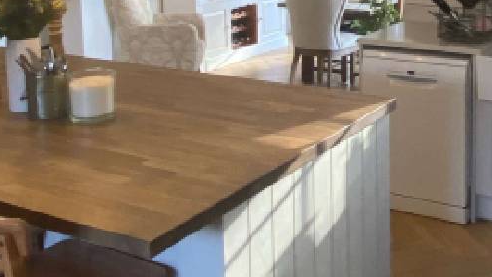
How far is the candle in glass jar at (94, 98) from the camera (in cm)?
284.0
